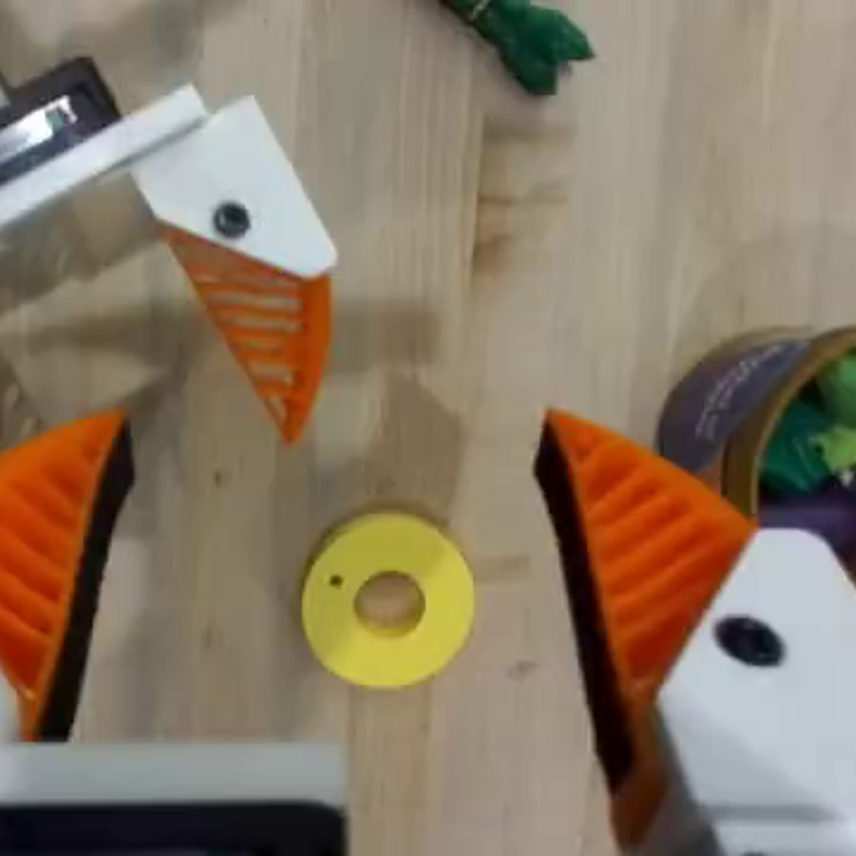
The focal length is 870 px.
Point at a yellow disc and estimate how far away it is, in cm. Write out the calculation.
Location: (384, 543)
Endpoints: (303, 600), (474, 600)
Apparent size = 474 − 303 = 171 px
Physical size ≈ 8.8 cm
Distance = focal length × physical size ÷ apparent size = 870 × 8.8 ÷ 171 = 44.8 cm
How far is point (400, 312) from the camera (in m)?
0.437
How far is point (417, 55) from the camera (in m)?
0.421
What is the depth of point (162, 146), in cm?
23.3
